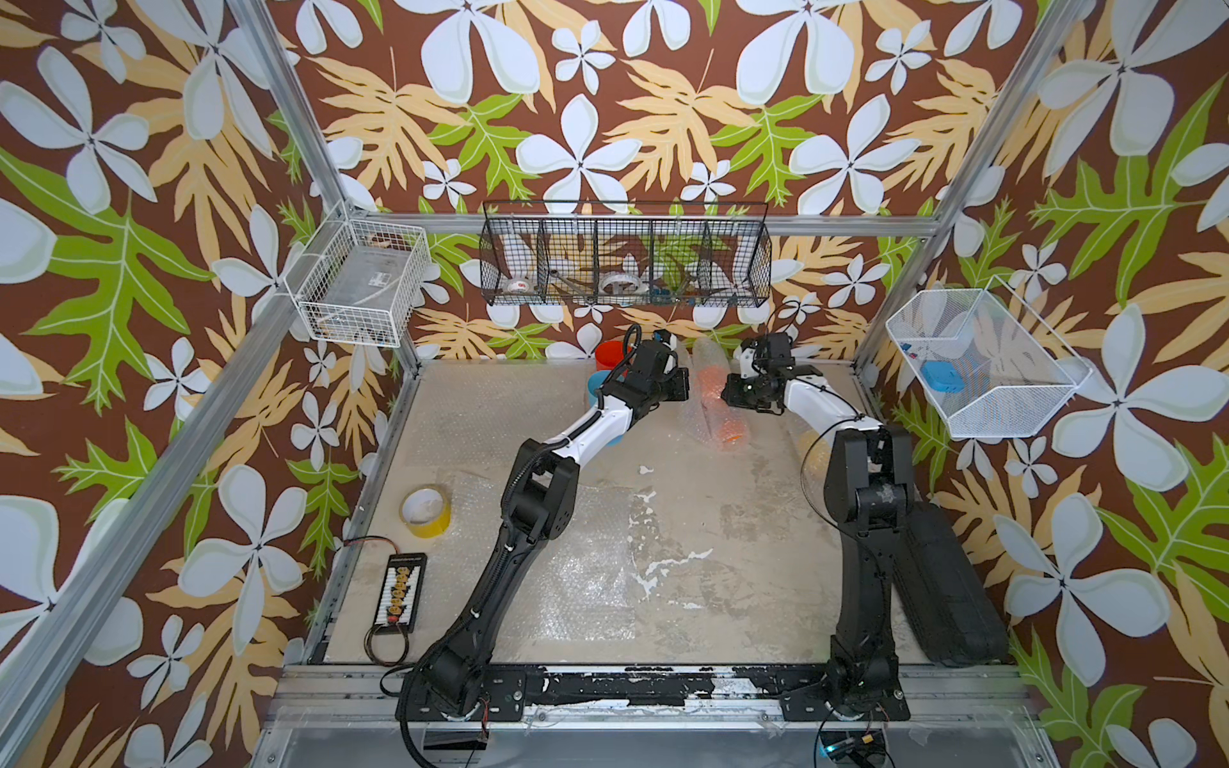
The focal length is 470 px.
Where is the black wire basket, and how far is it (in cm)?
(563, 253), 101.9 cm
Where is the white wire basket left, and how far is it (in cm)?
(361, 281), 87.5 cm
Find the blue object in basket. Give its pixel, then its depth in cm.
(943, 376), 83.4 cm
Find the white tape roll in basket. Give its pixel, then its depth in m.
(619, 277), 1.000 m
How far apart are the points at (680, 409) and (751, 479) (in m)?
0.219
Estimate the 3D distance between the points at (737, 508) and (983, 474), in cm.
44.0
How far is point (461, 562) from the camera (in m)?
0.891
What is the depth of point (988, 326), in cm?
84.4
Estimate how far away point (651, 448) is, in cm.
109.8
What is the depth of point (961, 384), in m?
0.828
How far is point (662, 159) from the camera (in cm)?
86.5
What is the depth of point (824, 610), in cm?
84.7
